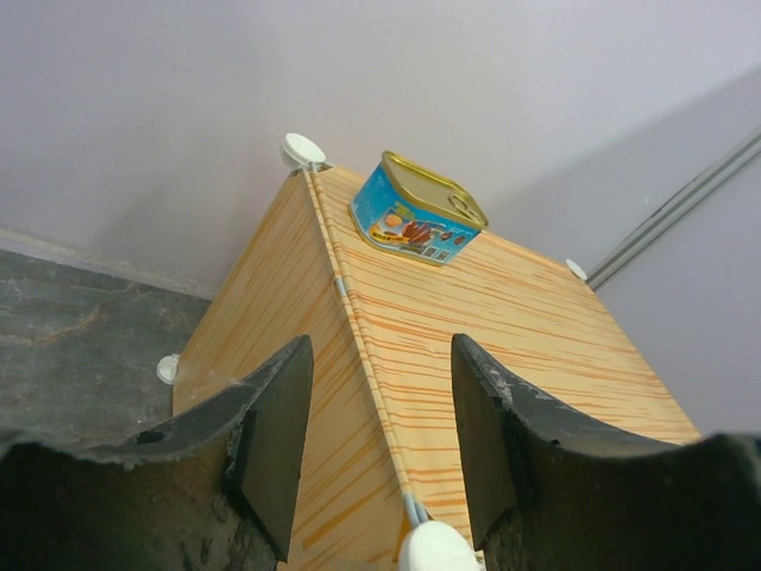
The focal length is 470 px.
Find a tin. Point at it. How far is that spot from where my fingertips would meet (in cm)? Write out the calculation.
Where the fingertips would meet: at (380, 344), depth ≈ 14.9 cm
Tin: at (413, 213), depth ≈ 31.7 cm
Forward = object depth - fingertip depth = 31.7 - 14.9 = 16.8 cm
Right of the fingertips ≈ 2.0 cm
Down from the fingertips ≈ -6.8 cm
Distance = √(forward² + right² + down²) = √(16.8² + 2.0² + (-6.8)²) = 18.2 cm
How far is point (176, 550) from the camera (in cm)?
5.8
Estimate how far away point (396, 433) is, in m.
0.218
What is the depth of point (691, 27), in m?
0.570
